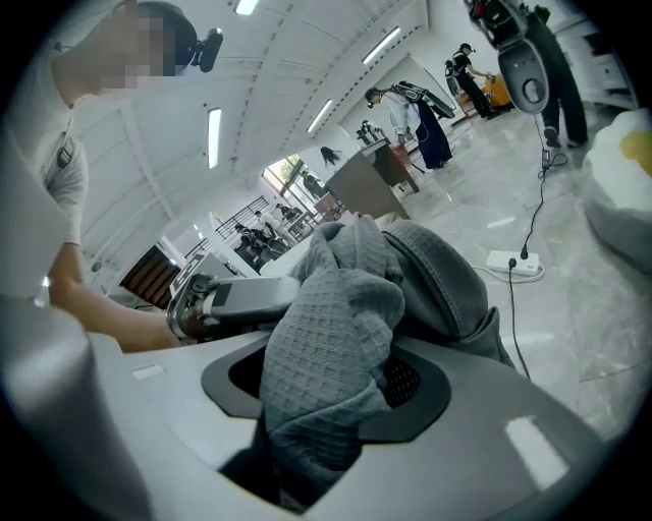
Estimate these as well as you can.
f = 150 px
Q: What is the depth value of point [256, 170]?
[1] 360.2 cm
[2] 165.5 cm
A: 1
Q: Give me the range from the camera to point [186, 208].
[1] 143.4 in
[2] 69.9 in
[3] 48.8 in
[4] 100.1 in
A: 4
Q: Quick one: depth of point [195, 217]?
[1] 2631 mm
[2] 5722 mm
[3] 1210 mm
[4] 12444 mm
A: 1
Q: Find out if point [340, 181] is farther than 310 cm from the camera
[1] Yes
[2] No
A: 2
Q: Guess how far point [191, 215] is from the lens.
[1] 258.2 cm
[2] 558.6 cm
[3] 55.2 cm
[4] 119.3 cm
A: 1
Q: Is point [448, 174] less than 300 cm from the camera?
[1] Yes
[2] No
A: 1
